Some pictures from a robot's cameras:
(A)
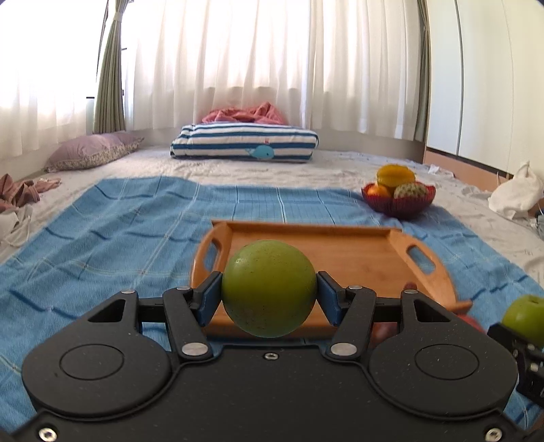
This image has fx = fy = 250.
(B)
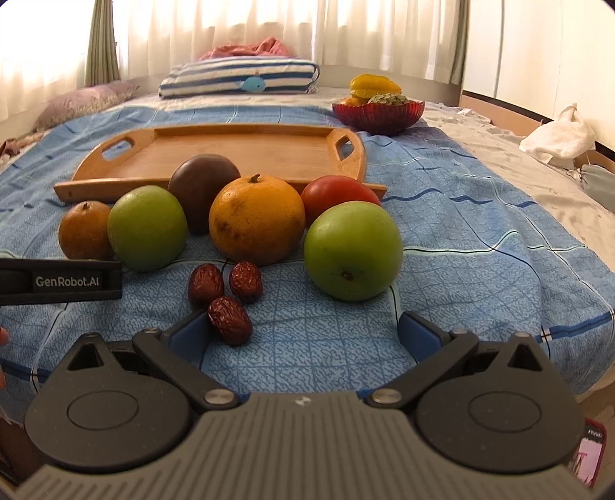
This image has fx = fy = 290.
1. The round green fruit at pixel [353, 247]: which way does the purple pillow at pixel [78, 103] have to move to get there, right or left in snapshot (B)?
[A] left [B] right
[B] right
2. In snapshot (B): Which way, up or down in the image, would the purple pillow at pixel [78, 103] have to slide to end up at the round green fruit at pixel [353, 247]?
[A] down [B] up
[A] down
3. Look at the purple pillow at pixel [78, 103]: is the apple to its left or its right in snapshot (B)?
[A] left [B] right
[B] right
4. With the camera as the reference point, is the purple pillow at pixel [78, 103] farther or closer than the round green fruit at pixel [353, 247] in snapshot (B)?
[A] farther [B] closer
[A] farther
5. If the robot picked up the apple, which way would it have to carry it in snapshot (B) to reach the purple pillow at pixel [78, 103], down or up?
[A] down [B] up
[B] up
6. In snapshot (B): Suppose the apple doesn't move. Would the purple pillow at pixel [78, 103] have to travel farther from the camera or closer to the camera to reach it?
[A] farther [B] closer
[B] closer
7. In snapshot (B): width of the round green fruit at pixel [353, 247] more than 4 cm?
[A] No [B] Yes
[B] Yes
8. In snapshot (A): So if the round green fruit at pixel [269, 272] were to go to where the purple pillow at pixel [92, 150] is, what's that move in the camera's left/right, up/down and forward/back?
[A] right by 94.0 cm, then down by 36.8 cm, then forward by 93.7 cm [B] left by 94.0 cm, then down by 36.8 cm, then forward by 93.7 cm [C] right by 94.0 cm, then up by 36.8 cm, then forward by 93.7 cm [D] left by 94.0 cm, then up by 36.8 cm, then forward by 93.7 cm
[D] left by 94.0 cm, then up by 36.8 cm, then forward by 93.7 cm
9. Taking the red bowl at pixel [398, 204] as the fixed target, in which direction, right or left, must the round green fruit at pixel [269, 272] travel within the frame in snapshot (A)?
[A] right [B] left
[A] right
